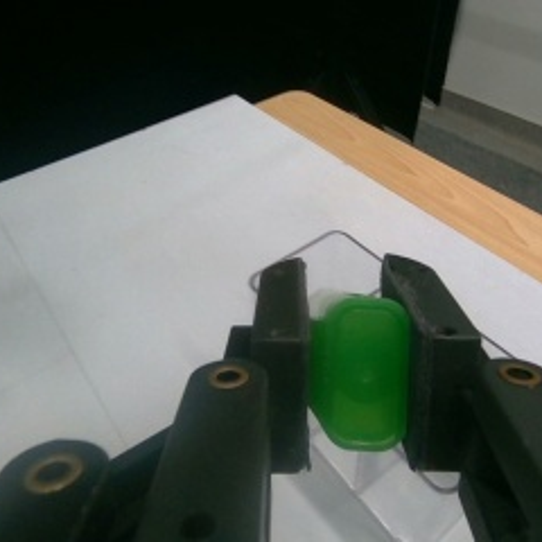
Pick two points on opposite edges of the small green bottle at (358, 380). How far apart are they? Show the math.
True size ≈ 2.8 cm
Opposite edges: (355, 450), (363, 295)
Size in pixels = √((363 − 355)² + (450 − 295)²) = 155 px
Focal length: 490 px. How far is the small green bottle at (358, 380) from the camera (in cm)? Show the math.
Distance from the camera = focal length × true size ÷ size in pixels = 490 × 2.8 ÷ 155 = 8.9 cm
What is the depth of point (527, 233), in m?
0.434
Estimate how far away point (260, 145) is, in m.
0.520
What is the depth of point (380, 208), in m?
0.440
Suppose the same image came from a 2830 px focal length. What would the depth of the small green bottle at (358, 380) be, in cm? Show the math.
Distance from the camera = focal length × true size ÷ size in pixels = 2830 × 2.8 ÷ 155 = 51.1 cm
